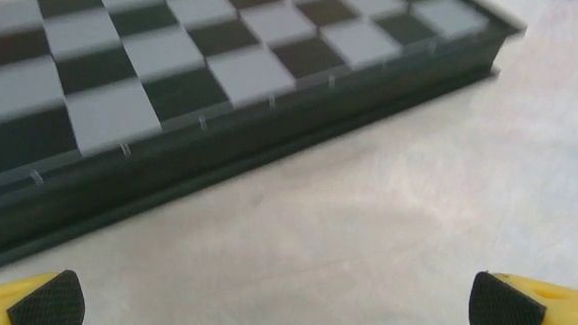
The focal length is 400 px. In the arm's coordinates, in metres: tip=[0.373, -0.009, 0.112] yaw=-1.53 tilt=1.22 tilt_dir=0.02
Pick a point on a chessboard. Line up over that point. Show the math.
Chessboard: at (219, 63)
Where the gripper would land: below the image
Offset right in the image ≈ -0.028 m
Offset up in the image ≈ 0.160 m
Image right, in the arm's axes = (cos(yaw), sin(yaw)) = (cos(-1.53), sin(-1.53)) = (0.041, -0.999)
Image up, in the arm's axes = (-sin(yaw), cos(yaw)) = (0.999, 0.041)
Move = offset right * image right + offset up * image up = -0.028 * (0.041, -0.999) + 0.160 * (0.999, 0.041) = (0.159, 0.035) m
New position = tip + move = (0.373, -0.009) + (0.159, 0.035) = (0.532, 0.026) m
Length of the move = sqrt(0.159^2 + 0.035^2) = 0.163 m
Lined up to begin with (within 0.02 m)? 0.163 >= 0.02, so no
